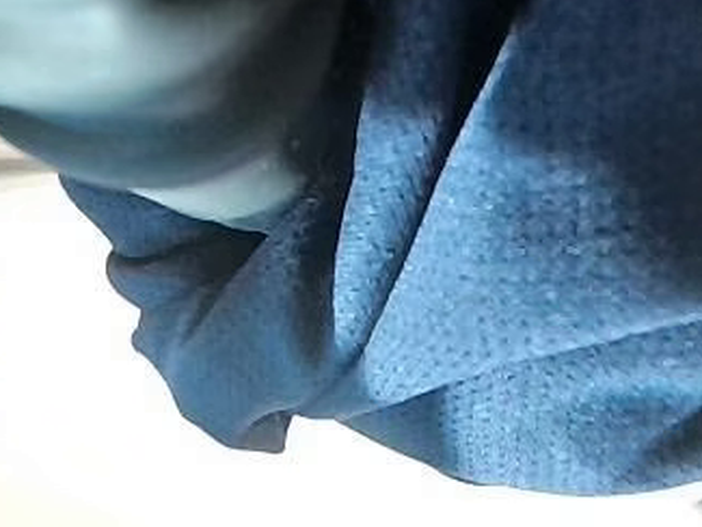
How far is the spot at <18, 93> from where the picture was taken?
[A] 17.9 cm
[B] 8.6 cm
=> B
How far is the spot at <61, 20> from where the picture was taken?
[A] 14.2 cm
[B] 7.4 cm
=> B
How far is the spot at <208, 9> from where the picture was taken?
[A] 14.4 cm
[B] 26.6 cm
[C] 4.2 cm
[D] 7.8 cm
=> D
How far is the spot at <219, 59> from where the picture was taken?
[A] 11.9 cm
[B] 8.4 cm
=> B
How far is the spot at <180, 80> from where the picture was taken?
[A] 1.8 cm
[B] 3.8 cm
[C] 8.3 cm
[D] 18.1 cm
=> C
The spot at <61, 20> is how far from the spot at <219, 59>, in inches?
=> 0.7 in.
